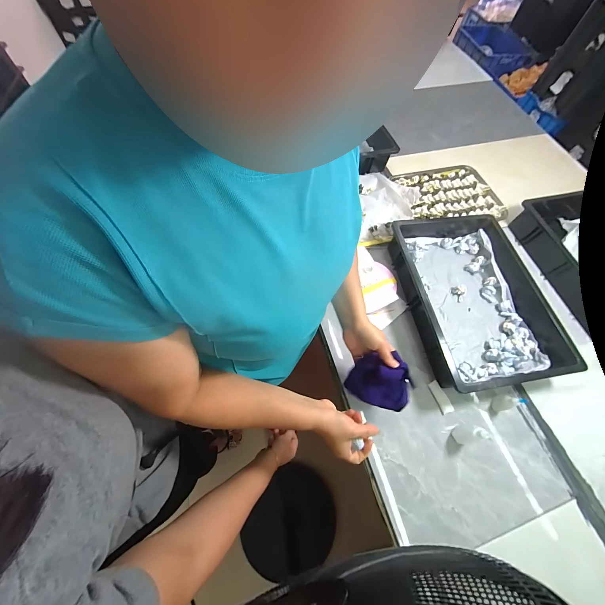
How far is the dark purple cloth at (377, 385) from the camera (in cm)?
51.1
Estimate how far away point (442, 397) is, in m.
0.580
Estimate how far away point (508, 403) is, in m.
0.540
